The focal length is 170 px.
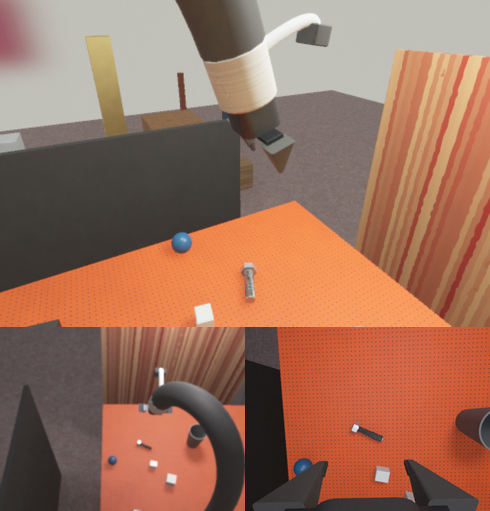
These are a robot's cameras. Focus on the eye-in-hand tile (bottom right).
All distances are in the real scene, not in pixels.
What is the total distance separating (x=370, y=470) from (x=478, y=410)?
0.803 feet

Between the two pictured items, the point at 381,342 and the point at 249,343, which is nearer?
the point at 381,342

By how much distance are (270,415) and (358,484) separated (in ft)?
2.296

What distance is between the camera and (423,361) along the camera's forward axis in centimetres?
36.1

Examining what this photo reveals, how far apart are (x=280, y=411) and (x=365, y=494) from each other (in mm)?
790

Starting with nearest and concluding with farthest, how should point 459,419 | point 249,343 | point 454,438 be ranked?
point 459,419 → point 454,438 → point 249,343

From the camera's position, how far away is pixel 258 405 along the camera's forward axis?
0.793m

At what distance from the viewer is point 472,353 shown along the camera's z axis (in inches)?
14.01

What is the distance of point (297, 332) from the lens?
36.3 cm

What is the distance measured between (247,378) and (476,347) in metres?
0.815

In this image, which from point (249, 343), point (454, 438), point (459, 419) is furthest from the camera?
point (249, 343)

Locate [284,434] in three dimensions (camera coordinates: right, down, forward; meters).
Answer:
(-0.485, 0.091, 1.022)

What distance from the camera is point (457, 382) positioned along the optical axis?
36.4cm

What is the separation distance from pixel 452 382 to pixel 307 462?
0.345 meters

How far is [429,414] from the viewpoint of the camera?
37.3 cm

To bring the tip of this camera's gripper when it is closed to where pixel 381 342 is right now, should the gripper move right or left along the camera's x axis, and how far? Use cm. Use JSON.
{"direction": "right", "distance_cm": 3.1}

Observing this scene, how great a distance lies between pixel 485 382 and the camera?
14.24 inches

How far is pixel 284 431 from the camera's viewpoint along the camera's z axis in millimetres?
1018

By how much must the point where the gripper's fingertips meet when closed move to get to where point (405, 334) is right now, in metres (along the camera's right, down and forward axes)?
(0.079, -0.207, 0.211)

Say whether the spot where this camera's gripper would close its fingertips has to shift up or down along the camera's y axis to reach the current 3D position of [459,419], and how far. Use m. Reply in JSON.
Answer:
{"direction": "up", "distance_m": 0.034}

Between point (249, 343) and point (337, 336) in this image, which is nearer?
point (337, 336)

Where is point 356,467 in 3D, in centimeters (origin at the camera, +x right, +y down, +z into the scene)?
(-2.4, 10.9, 39.3)

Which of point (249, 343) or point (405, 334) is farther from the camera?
point (249, 343)

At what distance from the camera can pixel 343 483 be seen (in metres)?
0.398

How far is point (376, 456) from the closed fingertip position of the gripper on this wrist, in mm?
248

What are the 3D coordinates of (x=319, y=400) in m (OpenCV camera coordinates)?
(-0.104, -0.041, 0.378)
